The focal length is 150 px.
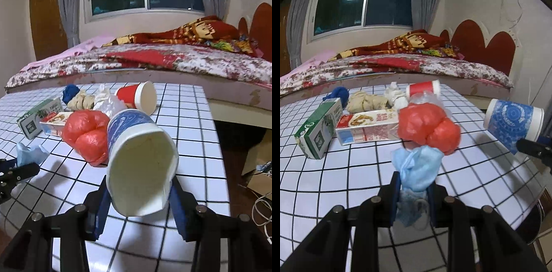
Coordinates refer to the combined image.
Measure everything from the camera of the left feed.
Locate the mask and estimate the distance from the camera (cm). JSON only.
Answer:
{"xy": [29, 153], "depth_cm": 16.4}

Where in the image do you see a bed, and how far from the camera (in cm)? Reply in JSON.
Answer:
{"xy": [187, 66], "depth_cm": 48.8}

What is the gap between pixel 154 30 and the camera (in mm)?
1580

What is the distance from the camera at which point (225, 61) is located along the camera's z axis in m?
0.481

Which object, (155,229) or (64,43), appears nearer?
(155,229)

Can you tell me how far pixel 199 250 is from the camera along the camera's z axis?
1.83 inches

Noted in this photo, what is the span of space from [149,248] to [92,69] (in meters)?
0.650

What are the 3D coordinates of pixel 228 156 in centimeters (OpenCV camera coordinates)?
(54.3, 12.1, 76.9)

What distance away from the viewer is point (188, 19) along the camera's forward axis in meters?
1.389

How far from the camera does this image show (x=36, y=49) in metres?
1.935

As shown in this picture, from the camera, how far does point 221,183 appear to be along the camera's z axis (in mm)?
177

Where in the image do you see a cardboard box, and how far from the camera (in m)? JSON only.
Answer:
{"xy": [260, 162], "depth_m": 0.655}

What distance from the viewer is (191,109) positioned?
34.1cm

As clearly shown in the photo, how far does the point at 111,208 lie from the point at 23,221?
0.141 meters

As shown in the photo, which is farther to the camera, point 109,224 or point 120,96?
point 120,96

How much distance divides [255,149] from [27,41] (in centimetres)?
344.8

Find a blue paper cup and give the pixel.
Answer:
(135,147)

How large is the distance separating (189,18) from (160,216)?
2095 mm

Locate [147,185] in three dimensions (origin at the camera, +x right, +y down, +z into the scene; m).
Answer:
(0.009, 0.040, 0.116)

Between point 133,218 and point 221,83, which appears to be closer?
point 133,218

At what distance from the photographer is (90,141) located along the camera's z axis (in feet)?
0.695
